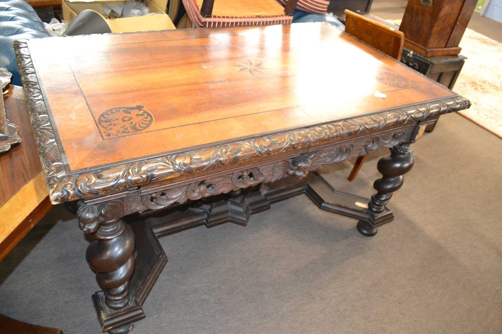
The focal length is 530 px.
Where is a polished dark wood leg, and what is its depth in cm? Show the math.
Pixel: (110, 252)
Opposite edges: (100, 203), (125, 332)
Apparent span = √((125 − 100)² + (332 − 203)²) = 131 px
Physical span ≈ 45.3 cm
Distance = focal length × physical span / apparent span = 530 × 45.3 / 131 = 183.3 cm
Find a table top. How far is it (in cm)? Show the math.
Pixel: (202, 98)
Opposite edges: (33, 113), (461, 98)
Apparent span = √((461 − 33)² + (113 − 98)²) = 428 px
Physical span ≈ 159.9 cm
Distance = focal length × physical span / apparent span = 530 × 159.9 / 428 = 198.0 cm
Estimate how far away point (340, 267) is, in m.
2.560
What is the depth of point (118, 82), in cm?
197.1
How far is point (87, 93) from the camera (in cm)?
187.2
